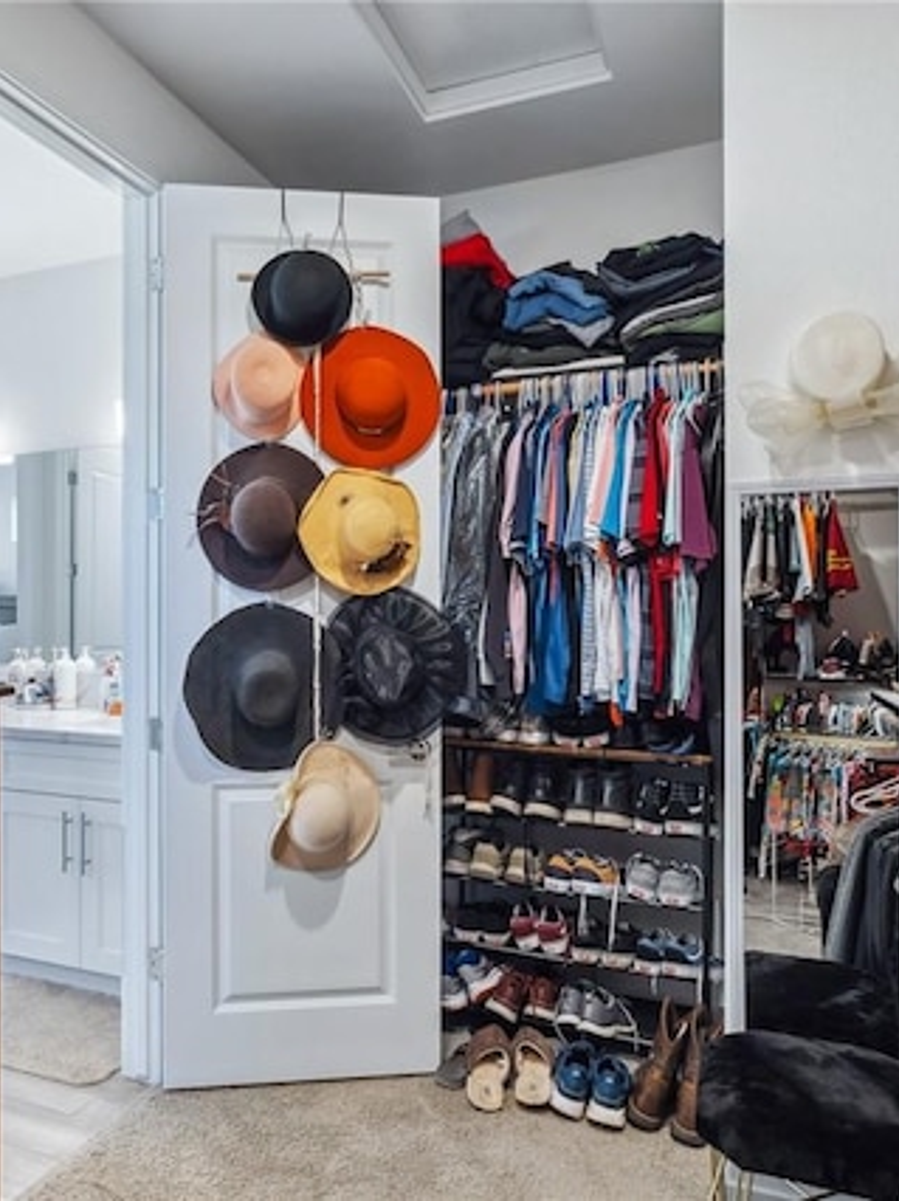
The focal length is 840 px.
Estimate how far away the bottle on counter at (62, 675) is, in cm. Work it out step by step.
Edges: (64, 648), (64, 708)
Real size across the view ≈ 24.7 cm
Size in the image = 708 − 648 = 60 px
Depth = focal length × real size ÷ size in the image = 840 × 24.7 ÷ 60 = 345.8 cm
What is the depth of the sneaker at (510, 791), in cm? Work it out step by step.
Edges: (514, 760), (505, 815)
Real size across the view ≈ 17.0 cm
Size in the image = √((514 − 505)² + (815 − 760)²) = 56 px
Depth = focal length × real size ÷ size in the image = 840 × 17.0 ÷ 56 = 255.0 cm
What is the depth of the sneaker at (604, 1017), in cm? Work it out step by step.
Edges: (578, 1024), (637, 1024)
Real size across the view ≈ 17.0 cm
Size in the image = 637 − 578 = 59 px
Depth = focal length × real size ÷ size in the image = 840 × 17.0 ÷ 59 = 242.0 cm
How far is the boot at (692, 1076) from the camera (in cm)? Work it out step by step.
Edges: (700, 1007), (685, 1145)
Real size across the view ≈ 35.6 cm
Size in the image = √((700 − 685)² + (1145 − 1007)²) = 139 px
Depth = focal length × real size ÷ size in the image = 840 × 35.6 ÷ 139 = 215.1 cm
